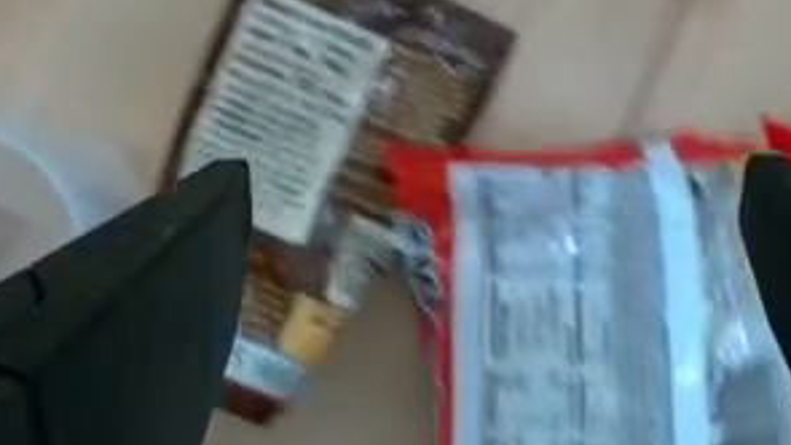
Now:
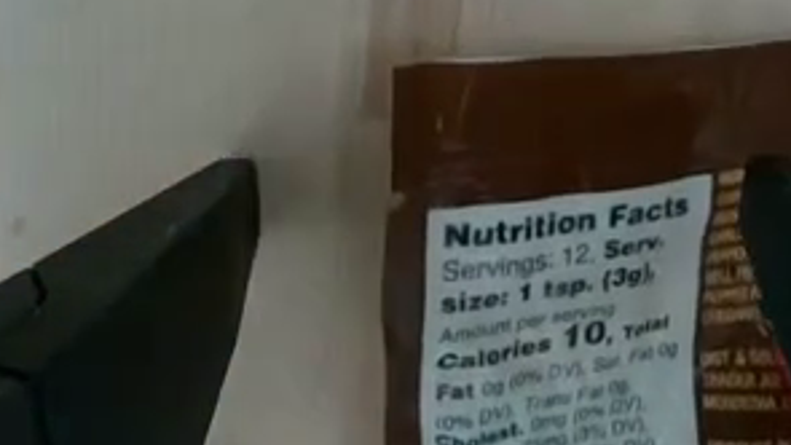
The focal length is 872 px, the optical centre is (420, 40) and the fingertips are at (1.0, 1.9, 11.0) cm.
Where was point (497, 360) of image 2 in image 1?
[260, 71]
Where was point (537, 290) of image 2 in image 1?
[288, 46]
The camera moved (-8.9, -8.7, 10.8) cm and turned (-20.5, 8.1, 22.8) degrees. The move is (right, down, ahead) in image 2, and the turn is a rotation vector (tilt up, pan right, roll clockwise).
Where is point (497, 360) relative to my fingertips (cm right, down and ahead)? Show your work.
In image 1: (260, 71)
Lens distortion: small
Without the rotation = (260, 71) rotated by (20.5, -8.1, -22.8) degrees = (83, -155)
Disparity in y = -155 - 360 = -515 px
Pixels from centre = -155 - 40 = -195 px
Depth = (focal length × move down - pixels from centre × move ahead) / disparity = (872 × (-8.7) - (-195) × 10.8) / (-515) = (-7586.4 - (-2106)) / (-515) = -5480.4 / (-515) = 10.6 cm
Right of the camera = (x - centre x) × depth / focal length = (497 - 420) × 10.6 / 872 = 0.9 cm
Down from the camera = (y - centre y) × depth / focal length = (360 - 40) × 10.6 / 872 = 3.9 cm
Offset = (right, down, depth) - fingertips = (0.9, 3.9, 10.6) - (1.0, 1.9, 11.0) = (-0.1, 2.0, -0.4) cm
Would closing now pinch that exact spot? maybe
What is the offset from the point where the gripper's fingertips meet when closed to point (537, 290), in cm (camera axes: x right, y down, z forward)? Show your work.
In image 1: (288, 46)
Lens distortion: small
Without the rotation = (288, 46) rotated by (20.5, -8.1, -22.8) degrees = (98, -193)
Disparity in y = -193 - 290 = -483 px
Pixels from centre = -193 - 40 = -233 px
Depth = (focal length × move down - pixels from centre × move ahead) / disparity = (872 × (-8.7) - (-233) × 10.8) / (-483) = (-7586.4 - (-2516.4)) / (-483) = -5070 / (-483) = 10.5 cm
Right of the camera = (x - centre x) × depth / focal length = (537 - 420) × 10.5 / 872 = 1.4 cm
Down from the camera = (y - centre y) × depth / focal length = (290 - 40) × 10.5 / 872 = 3.0 cm
Offset = (right, down, depth) - fingertips = (1.4, 3.0, 10.5) - (1.0, 1.9, 11.0) = (0.4, 1.1, -0.5) cm
Would closing now pinch that exact spot? yes
